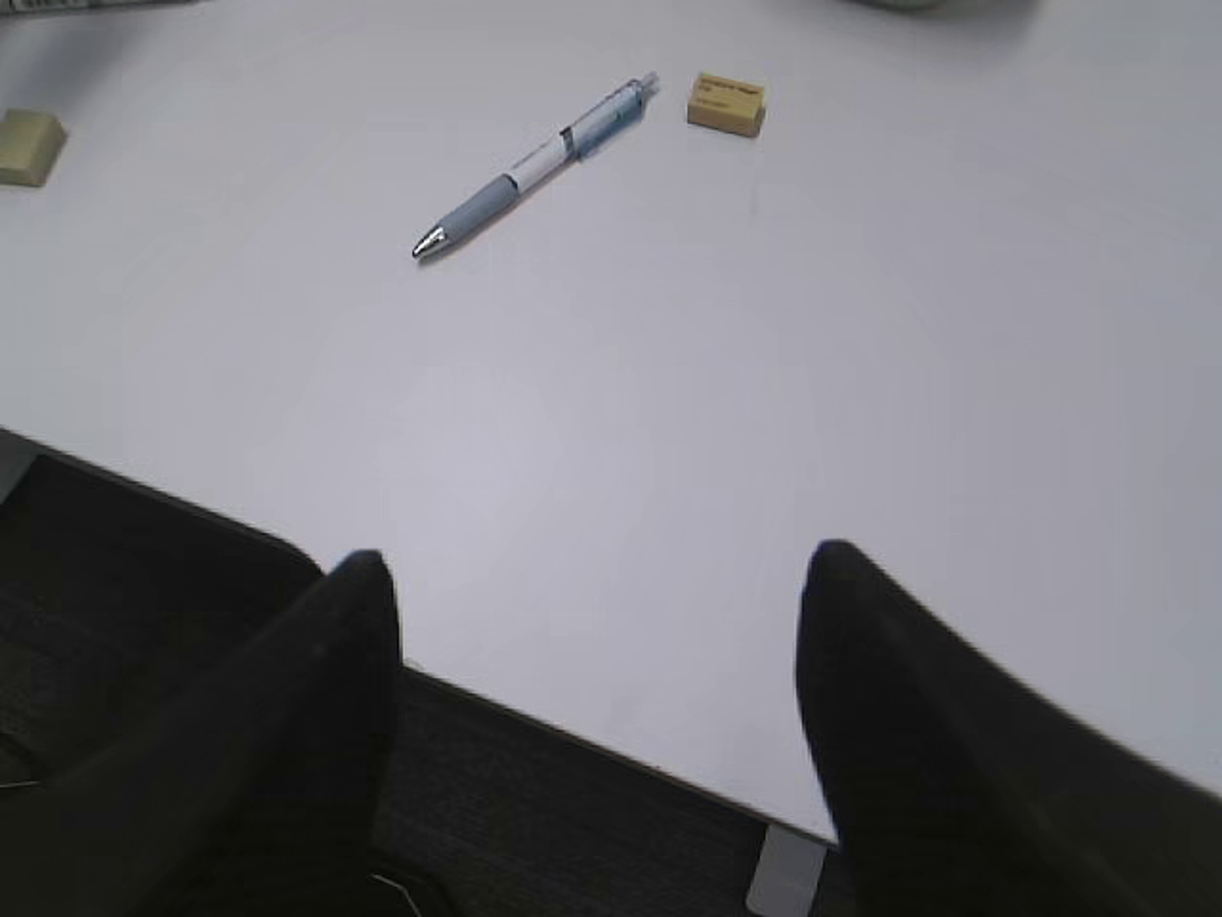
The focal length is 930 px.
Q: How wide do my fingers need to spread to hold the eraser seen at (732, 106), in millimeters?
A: 23 millimeters
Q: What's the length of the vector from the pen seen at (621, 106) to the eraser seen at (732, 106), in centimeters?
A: 5.0 centimeters
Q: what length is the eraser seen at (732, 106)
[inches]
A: 1.3 inches
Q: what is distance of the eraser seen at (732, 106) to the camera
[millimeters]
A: 425 millimeters
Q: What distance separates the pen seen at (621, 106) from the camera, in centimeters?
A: 42.6 centimeters
